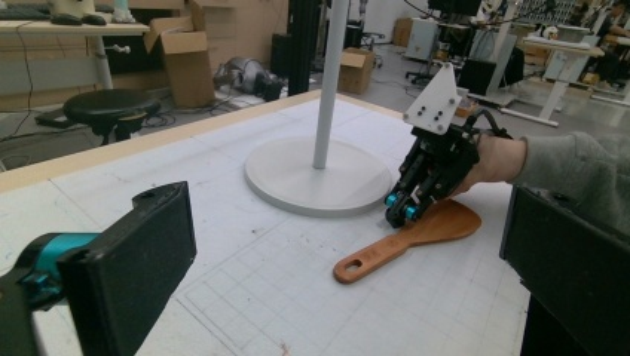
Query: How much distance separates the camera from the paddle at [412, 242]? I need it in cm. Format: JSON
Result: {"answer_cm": 35}
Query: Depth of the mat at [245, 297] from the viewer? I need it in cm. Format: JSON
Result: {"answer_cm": 28}
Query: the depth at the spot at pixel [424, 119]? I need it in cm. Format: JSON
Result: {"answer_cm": 35}
